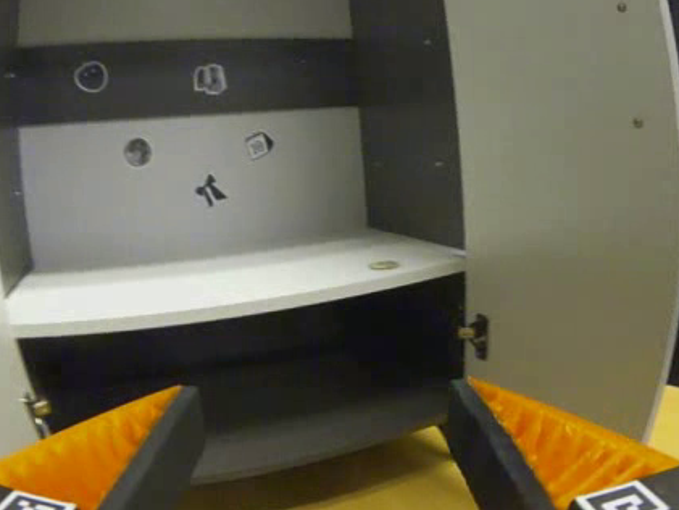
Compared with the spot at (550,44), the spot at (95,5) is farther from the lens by 18cm.
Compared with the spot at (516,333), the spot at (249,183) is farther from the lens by 20cm.
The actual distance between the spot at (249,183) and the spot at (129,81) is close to 23cm.
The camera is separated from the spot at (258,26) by 67cm.
